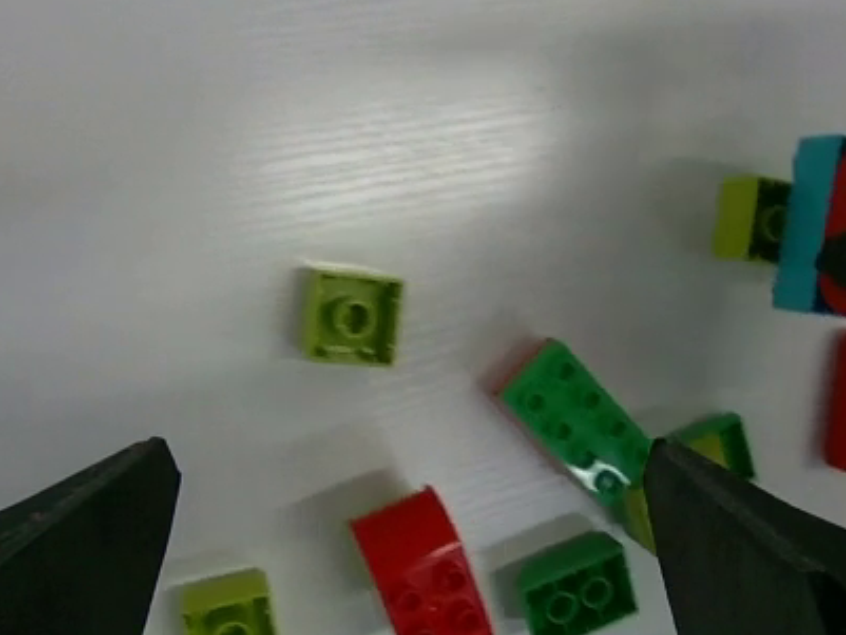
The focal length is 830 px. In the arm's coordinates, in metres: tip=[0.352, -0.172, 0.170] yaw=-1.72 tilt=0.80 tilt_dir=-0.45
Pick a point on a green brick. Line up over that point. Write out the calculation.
Green brick: at (228, 608)
Spot straight below the gripper: (295, 358)
Error right in the image ≈ -0.027 m
Error up in the image ≈ -0.087 m
Image right, in the arm's axes = (cos(yaw), sin(yaw)) = (cos(-1.72), sin(-1.72)) = (-0.149, -0.989)
Image up, in the arm's axes = (-sin(yaw), cos(yaw)) = (0.989, -0.149)
Move = error right × image right + error up × image up = -0.027 × (-0.149, -0.989) + (-0.087) × (0.989, -0.149) = (-0.082, 0.040) m
Target = tip + move = (0.352, -0.172) + (-0.082, 0.040) = (0.270, -0.132) m
Length of the move = √((-0.082)² + 0.040²) = 0.091 m
Lined up before moving (within 0.02 m)? 0.091 ≥ 0.02, so no
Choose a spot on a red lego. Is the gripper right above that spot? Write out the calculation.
Red lego: at (410, 543)
Spot straight below the gripper: (295, 358)
Error right in the image ≈ 0.030 m
Error up in the image ≈ -0.056 m
Image right, in the arm's axes = (cos(yaw), sin(yaw)) = (cos(-1.72), sin(-1.72)) = (-0.149, -0.989)
Image up, in the arm's axes = (-sin(yaw), cos(yaw)) = (0.989, -0.149)
Move = error right × image right + error up × image up = 0.030 × (-0.149, -0.989) + (-0.056) × (0.989, -0.149) = (-0.060, -0.021) m
Target = tip + move = (0.352, -0.172) + (-0.060, -0.021) = (0.292, -0.193) m
Length of the move = √((-0.060)² + (-0.021)²) = 0.064 m
Lined up (within 0.02 m)? 0.064 ≥ 0.02, so no
